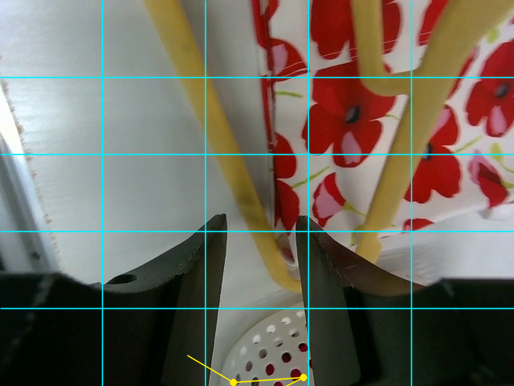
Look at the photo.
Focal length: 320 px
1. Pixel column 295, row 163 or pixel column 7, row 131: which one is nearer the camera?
Pixel column 7, row 131.
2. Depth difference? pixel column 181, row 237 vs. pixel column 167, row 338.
91 millimeters.
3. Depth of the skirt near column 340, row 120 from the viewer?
152 millimeters.
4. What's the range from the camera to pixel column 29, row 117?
117 millimeters.
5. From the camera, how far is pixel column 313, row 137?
152 millimeters.
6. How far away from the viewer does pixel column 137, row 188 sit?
144 millimeters.
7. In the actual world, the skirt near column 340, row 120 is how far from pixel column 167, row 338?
121 millimeters.
